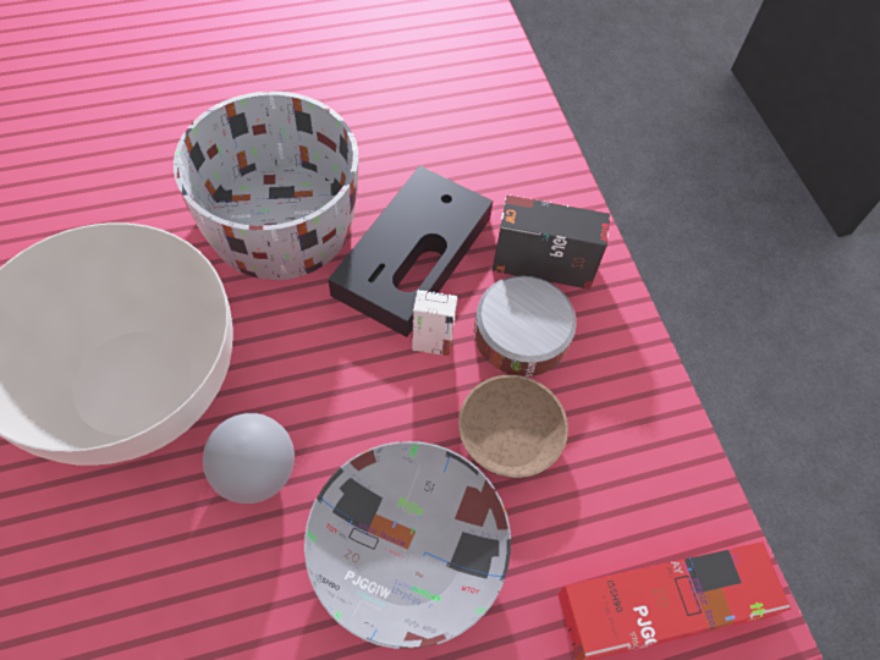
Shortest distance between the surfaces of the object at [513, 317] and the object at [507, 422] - 10 millimetres
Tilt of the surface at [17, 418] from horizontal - 59°
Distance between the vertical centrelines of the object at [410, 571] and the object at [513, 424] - 125 millimetres
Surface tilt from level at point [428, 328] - 90°
